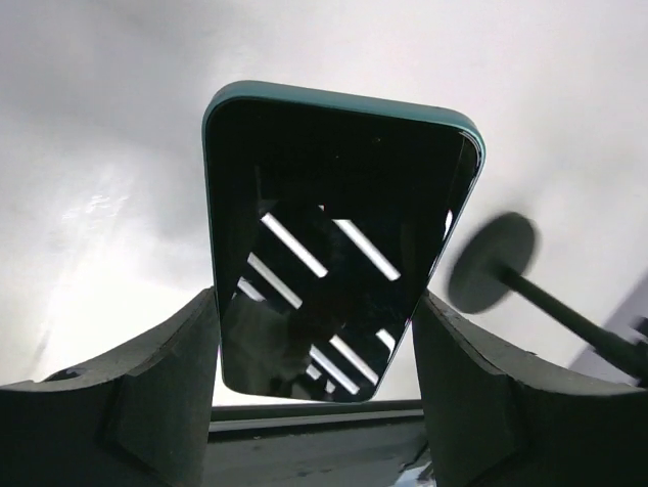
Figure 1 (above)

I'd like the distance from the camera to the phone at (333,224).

Maybe 4.5 in.

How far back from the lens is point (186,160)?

Somewhere near 7.7 in.

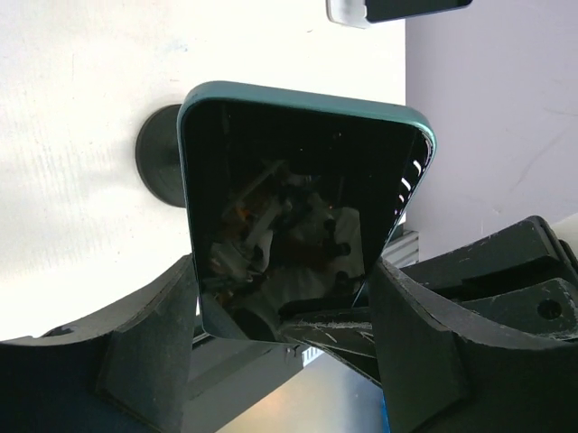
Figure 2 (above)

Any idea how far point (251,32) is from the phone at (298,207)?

Best guess: 15.5 in.

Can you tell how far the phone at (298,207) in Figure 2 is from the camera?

The depth is 4.4 in.

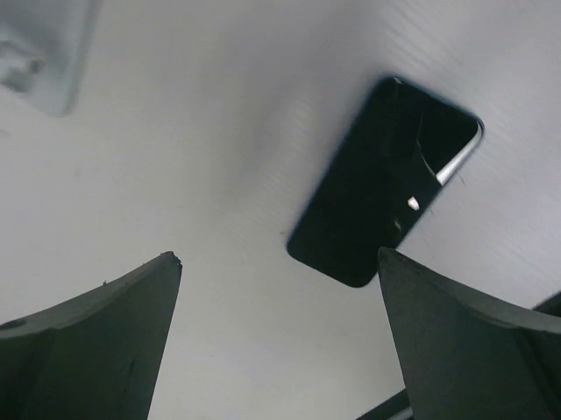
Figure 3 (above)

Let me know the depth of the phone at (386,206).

Around 9.1 in.

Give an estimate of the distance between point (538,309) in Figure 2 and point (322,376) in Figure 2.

Close to 21.4 in.

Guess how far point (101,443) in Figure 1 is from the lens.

Roughly 2.4 in.

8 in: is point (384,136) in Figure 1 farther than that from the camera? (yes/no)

No

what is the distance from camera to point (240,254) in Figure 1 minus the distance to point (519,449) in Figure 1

Around 2.2 in deeper.

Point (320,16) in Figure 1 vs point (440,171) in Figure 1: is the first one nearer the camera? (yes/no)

No

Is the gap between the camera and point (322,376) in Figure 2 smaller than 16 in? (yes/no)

No

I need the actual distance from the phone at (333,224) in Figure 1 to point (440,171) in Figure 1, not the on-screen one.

Around 1.3 in.

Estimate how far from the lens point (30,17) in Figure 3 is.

Close to 9.2 in.

